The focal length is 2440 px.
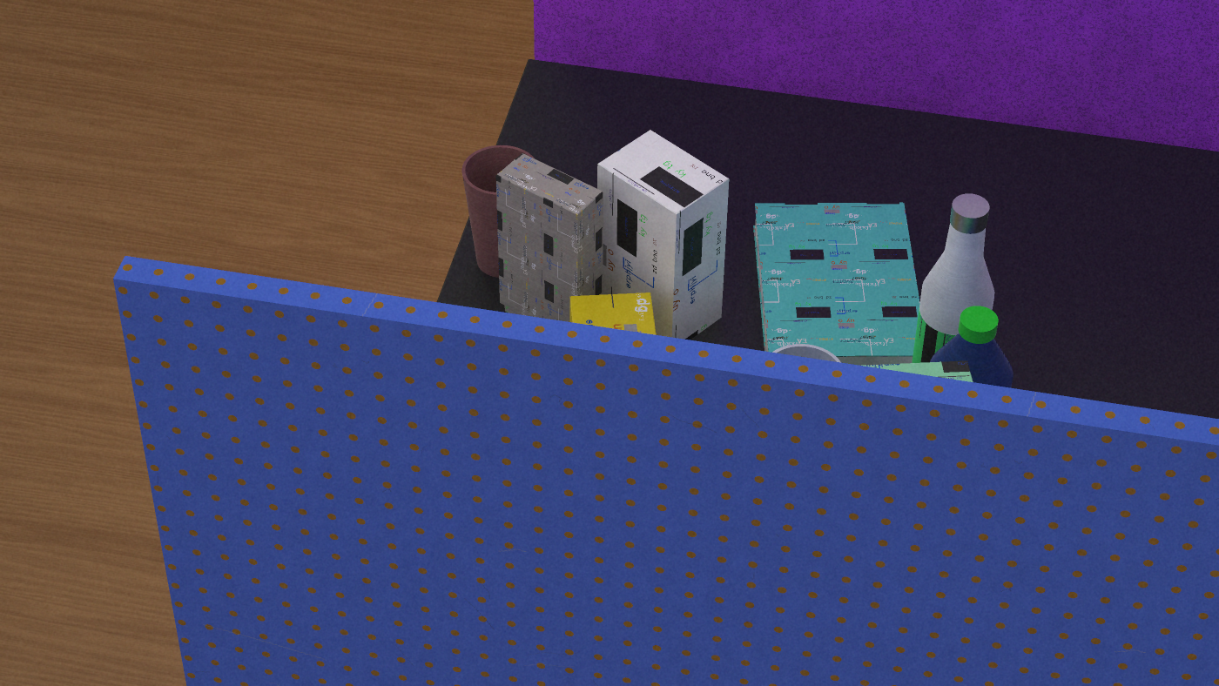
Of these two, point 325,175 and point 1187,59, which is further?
point 325,175

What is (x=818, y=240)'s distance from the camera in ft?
7.335

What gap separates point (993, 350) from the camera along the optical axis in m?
1.938

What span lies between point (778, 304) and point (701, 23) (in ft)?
1.414

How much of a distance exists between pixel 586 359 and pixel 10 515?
2.022 m

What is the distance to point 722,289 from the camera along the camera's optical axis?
2177 mm

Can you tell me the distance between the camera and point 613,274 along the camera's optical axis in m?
2.171

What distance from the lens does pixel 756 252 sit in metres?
2.265

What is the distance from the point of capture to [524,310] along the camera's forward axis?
2187mm

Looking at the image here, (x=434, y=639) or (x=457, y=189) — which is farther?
(x=457, y=189)

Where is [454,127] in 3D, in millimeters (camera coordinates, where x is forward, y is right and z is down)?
(3805, -242, -336)

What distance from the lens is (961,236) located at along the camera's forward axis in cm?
196.9

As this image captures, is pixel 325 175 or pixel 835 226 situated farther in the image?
pixel 325 175

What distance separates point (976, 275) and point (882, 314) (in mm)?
183

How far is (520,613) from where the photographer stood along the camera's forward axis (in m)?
1.531

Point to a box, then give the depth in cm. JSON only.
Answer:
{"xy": [665, 232], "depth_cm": 207.9}

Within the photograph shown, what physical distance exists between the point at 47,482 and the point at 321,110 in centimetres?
84.9

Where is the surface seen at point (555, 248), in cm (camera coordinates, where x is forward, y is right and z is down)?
(210.7, -4.6, -8.1)
